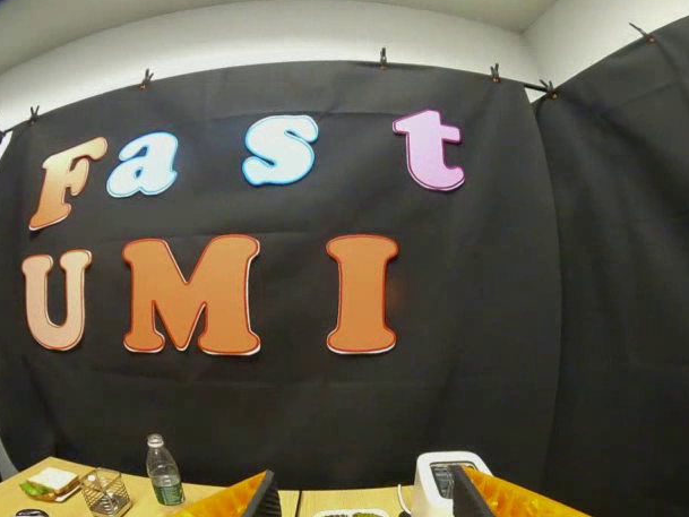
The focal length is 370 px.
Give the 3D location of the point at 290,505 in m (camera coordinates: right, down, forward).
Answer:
(-0.127, 0.594, 0.606)

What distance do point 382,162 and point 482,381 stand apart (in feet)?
2.308

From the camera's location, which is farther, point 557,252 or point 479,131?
point 479,131

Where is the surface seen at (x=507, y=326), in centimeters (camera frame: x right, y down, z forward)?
(42.7, 19.0, 86.7)

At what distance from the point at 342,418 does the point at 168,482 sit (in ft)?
1.504

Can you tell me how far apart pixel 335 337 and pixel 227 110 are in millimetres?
800

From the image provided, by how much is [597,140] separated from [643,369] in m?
0.704

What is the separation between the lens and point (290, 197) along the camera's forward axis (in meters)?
0.891

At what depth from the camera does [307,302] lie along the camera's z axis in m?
0.855

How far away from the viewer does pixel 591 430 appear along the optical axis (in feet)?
2.193

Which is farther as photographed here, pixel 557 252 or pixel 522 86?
pixel 522 86

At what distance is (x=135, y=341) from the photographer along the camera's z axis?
0.794 metres

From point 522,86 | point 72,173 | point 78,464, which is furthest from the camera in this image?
point 522,86

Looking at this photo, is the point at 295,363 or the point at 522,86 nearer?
the point at 295,363

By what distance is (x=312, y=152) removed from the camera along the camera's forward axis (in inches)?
36.46

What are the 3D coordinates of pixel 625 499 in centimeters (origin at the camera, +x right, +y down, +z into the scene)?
(67.6, 60.7, 46.9)

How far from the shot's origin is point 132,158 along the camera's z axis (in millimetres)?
912

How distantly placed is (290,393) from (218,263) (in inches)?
15.63

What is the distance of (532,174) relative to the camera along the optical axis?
958 mm

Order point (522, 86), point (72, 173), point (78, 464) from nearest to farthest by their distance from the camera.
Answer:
point (78, 464) < point (72, 173) < point (522, 86)

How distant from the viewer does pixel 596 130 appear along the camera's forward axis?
0.798 meters

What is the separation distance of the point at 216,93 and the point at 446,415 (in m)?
1.249

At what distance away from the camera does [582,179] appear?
86.1 cm
